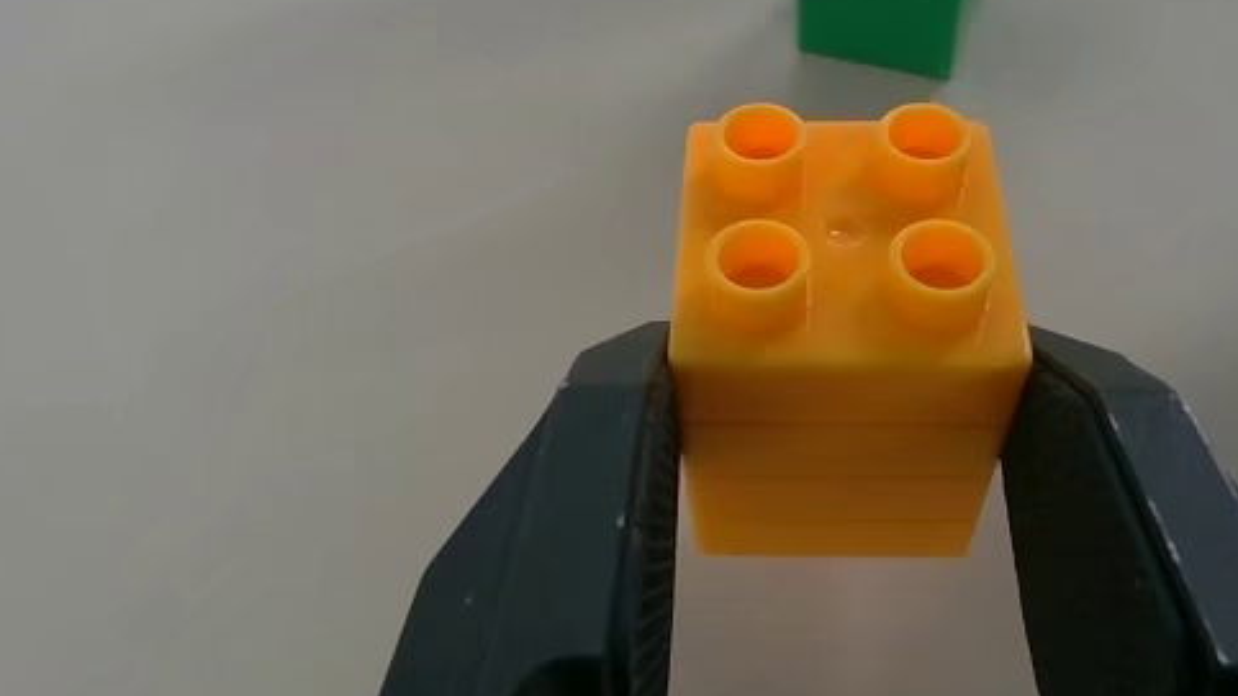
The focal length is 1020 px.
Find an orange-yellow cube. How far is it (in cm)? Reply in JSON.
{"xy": [843, 330], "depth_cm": 9.1}
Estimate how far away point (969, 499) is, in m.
0.10
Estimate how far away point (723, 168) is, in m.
0.10
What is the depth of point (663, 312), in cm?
16.9
